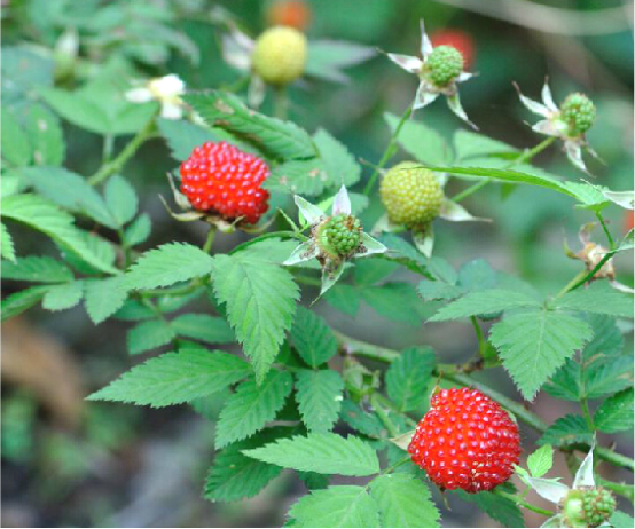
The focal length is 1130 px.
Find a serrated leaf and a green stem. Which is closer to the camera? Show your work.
Serrated leaf: at (175, 378), depth ≈ 22.9 cm
Green stem: at (387, 152), depth ≈ 26.5 cm
Depths: 22.9 < 26.5
Closer to the camera: serrated leaf
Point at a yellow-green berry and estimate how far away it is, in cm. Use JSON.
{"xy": [412, 195], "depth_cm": 25.7}
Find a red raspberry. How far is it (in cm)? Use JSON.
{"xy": [465, 442], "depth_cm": 21.5}
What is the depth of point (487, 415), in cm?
22.0
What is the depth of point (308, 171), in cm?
25.5
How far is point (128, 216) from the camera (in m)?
0.272
